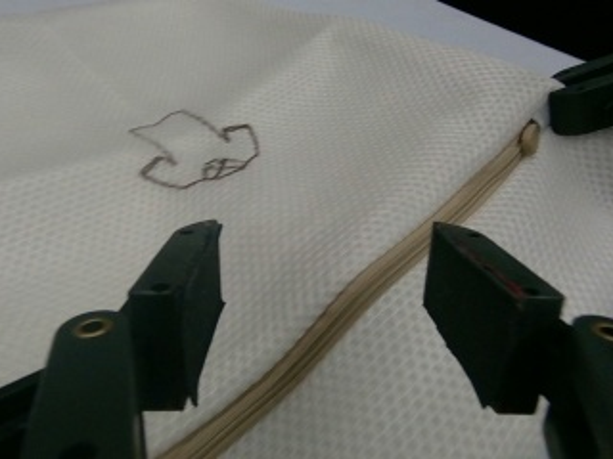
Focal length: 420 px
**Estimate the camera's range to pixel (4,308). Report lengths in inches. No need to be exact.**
Looking through the camera, pixel (4,308) is about 6 in away.

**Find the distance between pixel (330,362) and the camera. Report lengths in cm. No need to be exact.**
From the lens, pixel (330,362) is about 15 cm away.

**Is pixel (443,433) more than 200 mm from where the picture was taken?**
no

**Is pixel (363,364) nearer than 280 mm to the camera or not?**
yes

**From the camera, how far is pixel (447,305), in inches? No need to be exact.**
Pixel (447,305) appears at a camera distance of 4 in.

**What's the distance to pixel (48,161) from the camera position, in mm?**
The z-distance from the camera to pixel (48,161) is 190 mm.

